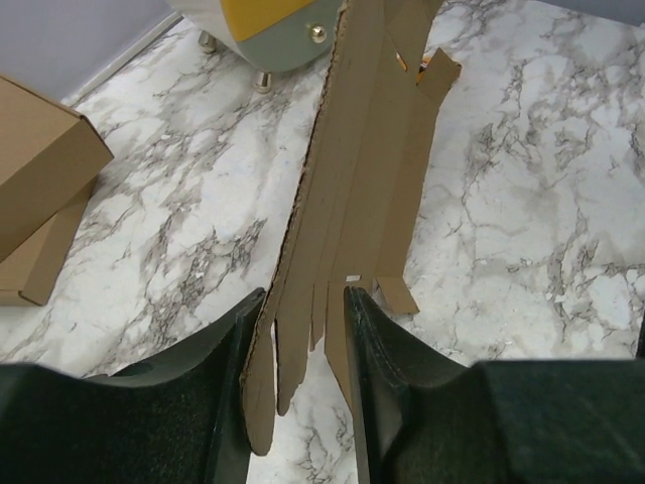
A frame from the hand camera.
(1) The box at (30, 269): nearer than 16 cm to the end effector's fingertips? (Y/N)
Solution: N
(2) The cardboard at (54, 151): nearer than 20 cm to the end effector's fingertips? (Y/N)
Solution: N
